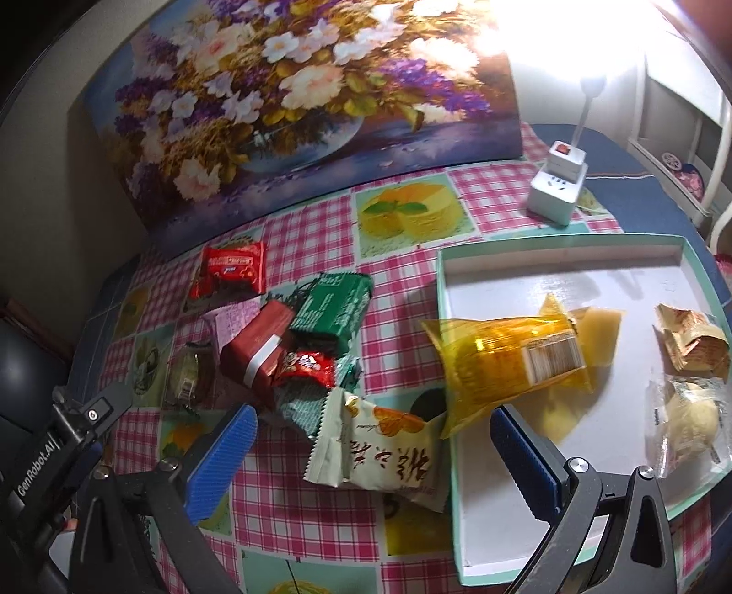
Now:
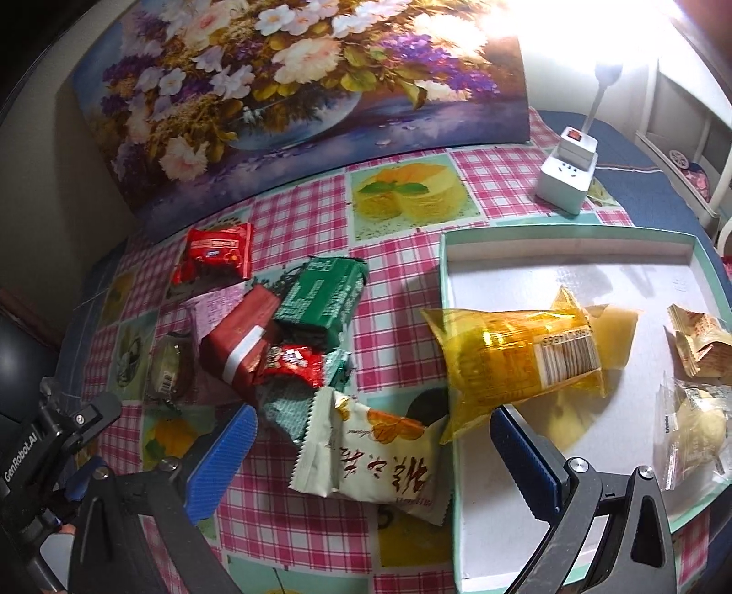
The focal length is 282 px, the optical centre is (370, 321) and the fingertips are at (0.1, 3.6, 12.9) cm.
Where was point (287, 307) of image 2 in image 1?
[301, 318]
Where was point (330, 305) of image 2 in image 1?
[340, 316]
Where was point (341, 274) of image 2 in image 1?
[349, 288]
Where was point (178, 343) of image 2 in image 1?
[197, 352]
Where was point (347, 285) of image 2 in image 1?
[354, 298]
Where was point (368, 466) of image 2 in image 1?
[375, 457]
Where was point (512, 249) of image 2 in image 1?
[503, 261]
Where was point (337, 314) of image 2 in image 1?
[347, 323]
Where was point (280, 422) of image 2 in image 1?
[296, 420]
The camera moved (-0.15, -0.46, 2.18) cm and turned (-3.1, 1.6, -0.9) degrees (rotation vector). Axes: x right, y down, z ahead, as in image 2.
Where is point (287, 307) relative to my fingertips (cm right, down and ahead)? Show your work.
Match in image 1: (301, 318)
Lens distortion: small
Corrected for the turn = (301, 318) rotated by (3.1, -1.6, 0.9) degrees = (293, 301)
Parallax in x = 293 − 287 = 6 px, too small to triangulate
Estimated depth ≈ 17.4 cm
Right of the camera ≈ -5.3 cm
Down from the camera ≈ -0.9 cm
Offset = (right, down, depth) − fingertips = (-5.3, -0.9, 17.4) − (0.1, 3.6, 12.9) = (-5.4, -4.5, 4.5) cm
Between the fingers? no
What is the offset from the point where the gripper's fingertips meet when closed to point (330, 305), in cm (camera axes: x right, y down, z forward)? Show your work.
Match in image 1: (340, 316)
Lens distortion: small
Corrected for the turn = (340, 316) rotated by (3.1, -1.6, 0.9) degrees = (332, 300)
Parallax in y = 300 − 305 = -5 px, too small to triangulate
Estimated depth ≈ 16.9 cm
Right of the camera = (x − centre x) × depth / focal length = (330 − 370) × 16.9 / 282 = -2.4 cm
Down from the camera = (y − centre y) × depth / focal length = (305 − 321) × 16.9 / 282 = -1.0 cm
Offset = (right, down, depth) − fingertips = (-2.4, -1.0, 16.9) − (0.1, 3.6, 12.9) = (-2.5, -4.6, 4.0) cm
Between the fingers? no
